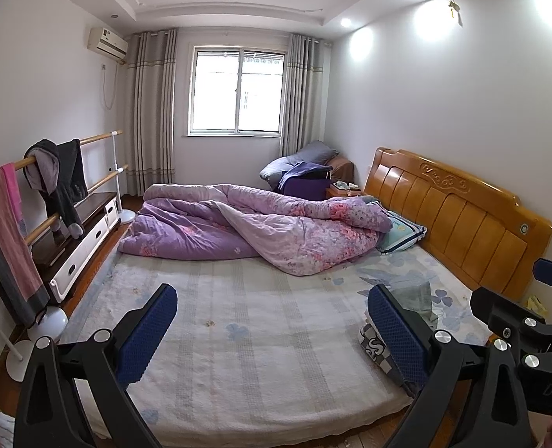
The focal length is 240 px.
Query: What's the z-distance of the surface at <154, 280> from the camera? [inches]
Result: Estimated at 41.9 in.
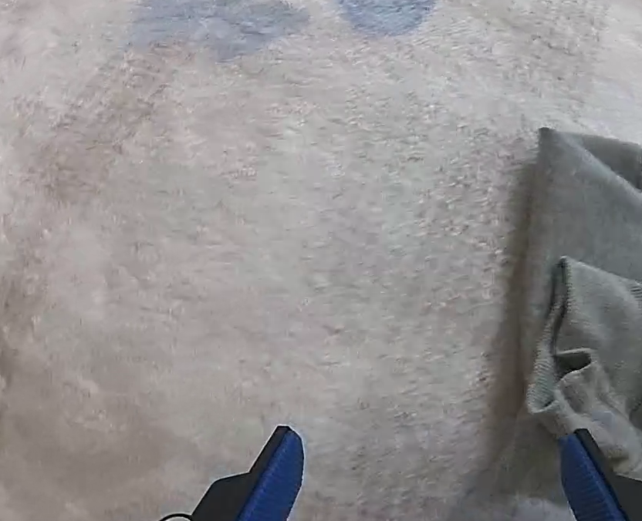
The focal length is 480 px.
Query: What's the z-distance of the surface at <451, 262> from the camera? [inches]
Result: Estimated at 8.9 in.
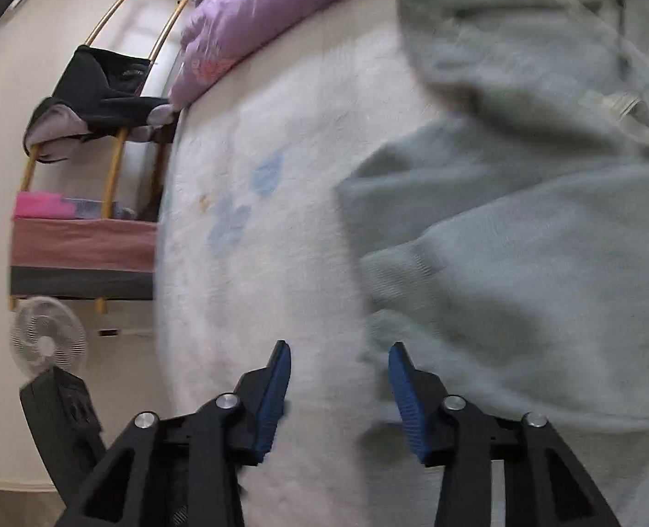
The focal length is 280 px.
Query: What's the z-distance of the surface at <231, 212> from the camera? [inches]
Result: Estimated at 15.9 in.
